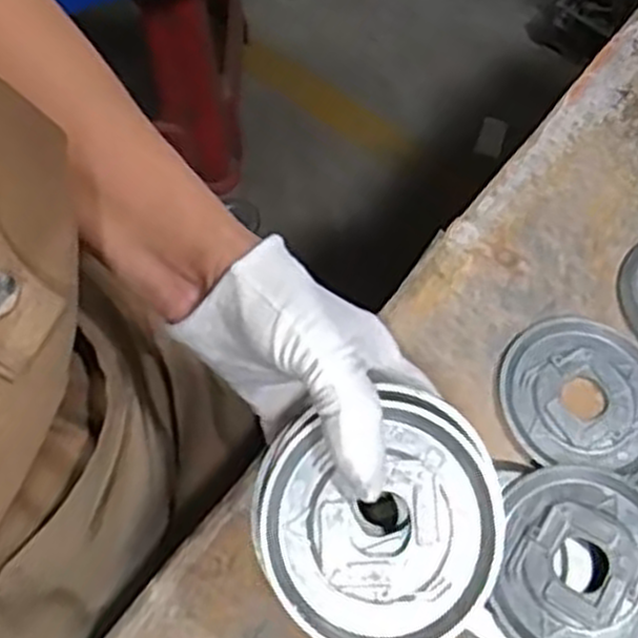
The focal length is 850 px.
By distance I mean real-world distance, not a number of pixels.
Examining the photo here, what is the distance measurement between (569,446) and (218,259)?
20.4 centimetres

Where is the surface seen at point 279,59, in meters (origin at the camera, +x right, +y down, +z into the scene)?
(-0.073, -0.477, 1.502)

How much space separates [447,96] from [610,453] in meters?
1.094

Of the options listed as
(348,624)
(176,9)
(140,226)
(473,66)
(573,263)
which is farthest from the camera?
(473,66)

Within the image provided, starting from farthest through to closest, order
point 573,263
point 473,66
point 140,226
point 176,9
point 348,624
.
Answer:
point 473,66 > point 176,9 > point 573,263 > point 140,226 > point 348,624

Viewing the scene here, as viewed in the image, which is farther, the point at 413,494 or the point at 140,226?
the point at 140,226

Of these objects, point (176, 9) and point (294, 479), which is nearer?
point (294, 479)

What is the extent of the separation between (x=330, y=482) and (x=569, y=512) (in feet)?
0.457

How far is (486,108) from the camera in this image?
1.398 metres

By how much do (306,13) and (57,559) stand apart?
130.0 cm

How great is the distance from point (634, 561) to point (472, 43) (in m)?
1.202

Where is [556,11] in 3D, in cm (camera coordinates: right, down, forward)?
(40.7, -52.6, 137.9)

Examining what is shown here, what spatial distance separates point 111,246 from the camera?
0.368m

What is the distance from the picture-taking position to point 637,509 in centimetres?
40.3

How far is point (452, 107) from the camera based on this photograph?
141.4 cm

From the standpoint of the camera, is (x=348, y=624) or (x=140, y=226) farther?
(x=140, y=226)

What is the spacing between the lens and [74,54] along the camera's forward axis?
1.264ft

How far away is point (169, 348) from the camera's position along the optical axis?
560 millimetres

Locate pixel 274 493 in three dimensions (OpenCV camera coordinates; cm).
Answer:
(-1.6, 6.3, 32.8)

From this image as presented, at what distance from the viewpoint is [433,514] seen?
1.054 ft

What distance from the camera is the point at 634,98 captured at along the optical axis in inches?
20.92

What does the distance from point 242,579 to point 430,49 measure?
120.5 centimetres

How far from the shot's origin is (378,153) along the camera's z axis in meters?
1.446
